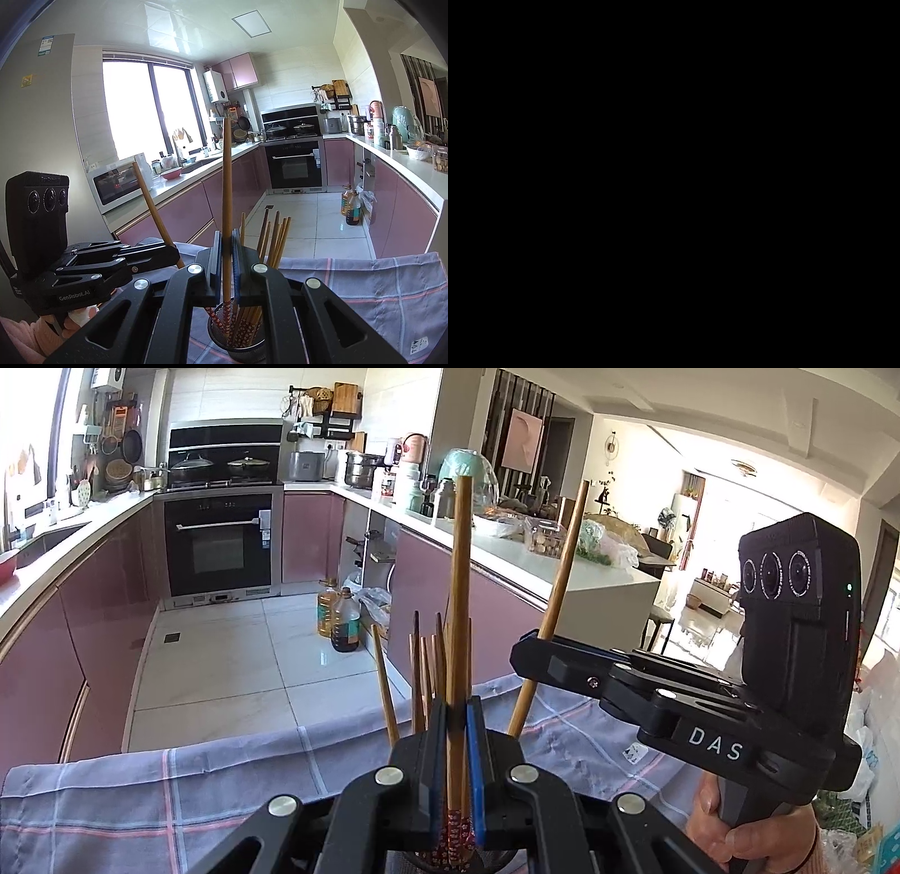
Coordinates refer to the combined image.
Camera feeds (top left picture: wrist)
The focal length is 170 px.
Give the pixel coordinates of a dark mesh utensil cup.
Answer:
(244, 355)

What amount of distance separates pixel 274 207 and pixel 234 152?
34.16 inches

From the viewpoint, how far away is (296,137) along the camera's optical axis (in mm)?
2047

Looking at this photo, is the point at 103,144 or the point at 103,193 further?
the point at 103,144

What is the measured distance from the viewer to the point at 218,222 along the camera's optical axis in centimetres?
137.5

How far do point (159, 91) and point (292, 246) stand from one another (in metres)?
2.17

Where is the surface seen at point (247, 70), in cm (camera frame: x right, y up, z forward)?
(35.0, 188.2, 210.4)

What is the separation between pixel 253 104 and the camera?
2.54 m

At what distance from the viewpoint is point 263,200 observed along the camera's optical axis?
2.38 m

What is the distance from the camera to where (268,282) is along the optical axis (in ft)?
0.22

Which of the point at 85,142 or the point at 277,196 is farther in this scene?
the point at 277,196

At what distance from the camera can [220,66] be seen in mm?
2248

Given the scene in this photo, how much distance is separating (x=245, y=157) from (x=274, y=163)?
55.9 centimetres

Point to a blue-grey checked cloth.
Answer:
(378, 286)

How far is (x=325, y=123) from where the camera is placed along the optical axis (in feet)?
6.13

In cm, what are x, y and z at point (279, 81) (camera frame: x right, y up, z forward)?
(85.9, 178.7, 220.6)

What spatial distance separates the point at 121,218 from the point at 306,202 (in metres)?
2.01

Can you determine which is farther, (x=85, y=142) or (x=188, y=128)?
(x=188, y=128)

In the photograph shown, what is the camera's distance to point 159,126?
1686mm
